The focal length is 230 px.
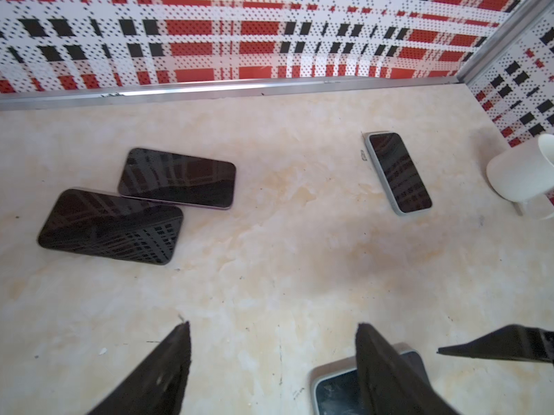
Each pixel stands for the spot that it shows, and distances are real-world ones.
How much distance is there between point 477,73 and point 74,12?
2.707 feet

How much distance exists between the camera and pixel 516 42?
20.65 inches

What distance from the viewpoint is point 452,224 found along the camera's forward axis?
401mm

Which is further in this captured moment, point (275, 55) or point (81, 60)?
point (275, 55)

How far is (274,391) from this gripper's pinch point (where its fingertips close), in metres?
0.22

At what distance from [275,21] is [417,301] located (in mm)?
468

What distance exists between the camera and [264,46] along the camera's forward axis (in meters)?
0.42

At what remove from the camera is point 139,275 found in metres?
0.27

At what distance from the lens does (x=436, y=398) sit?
6.2 cm

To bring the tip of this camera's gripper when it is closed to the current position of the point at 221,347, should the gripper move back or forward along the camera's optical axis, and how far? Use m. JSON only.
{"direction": "forward", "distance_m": 0.169}

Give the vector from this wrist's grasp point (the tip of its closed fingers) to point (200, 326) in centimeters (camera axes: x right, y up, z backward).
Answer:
(-8.6, -7.7, -17.3)

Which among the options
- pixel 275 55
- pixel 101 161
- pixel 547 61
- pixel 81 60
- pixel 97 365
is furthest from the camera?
pixel 547 61

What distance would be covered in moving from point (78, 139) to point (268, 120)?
0.28 meters

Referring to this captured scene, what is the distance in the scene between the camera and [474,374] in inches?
12.30

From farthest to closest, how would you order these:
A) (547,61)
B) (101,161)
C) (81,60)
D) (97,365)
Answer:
1. (547,61)
2. (81,60)
3. (101,161)
4. (97,365)

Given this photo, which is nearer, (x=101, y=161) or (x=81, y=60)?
(x=101, y=161)

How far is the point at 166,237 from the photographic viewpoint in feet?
0.95

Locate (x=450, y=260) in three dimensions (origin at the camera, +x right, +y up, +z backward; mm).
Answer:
(272, -78, -372)

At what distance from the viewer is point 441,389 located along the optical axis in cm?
29.6

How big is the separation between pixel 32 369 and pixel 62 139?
0.26 m

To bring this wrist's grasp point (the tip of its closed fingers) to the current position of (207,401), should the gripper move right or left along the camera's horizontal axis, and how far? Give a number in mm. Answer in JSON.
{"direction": "left", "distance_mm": 70}

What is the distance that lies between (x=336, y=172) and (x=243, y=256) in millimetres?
202

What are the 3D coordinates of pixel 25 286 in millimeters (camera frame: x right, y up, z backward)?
(-269, -79, -247)

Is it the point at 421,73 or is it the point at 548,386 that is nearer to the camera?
the point at 548,386

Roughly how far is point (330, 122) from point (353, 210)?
0.543 ft

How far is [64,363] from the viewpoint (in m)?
0.23

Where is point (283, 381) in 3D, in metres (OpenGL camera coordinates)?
(0.007, -0.183, -0.265)
